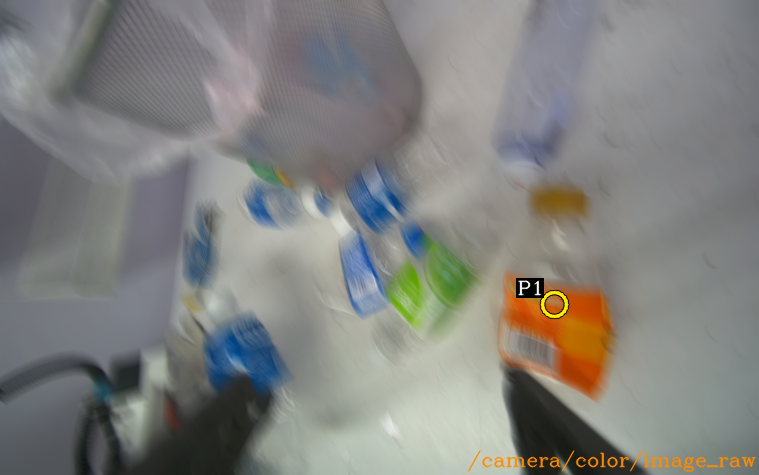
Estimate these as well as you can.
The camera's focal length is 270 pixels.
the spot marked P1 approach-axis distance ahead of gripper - 0.103 m
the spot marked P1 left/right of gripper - right
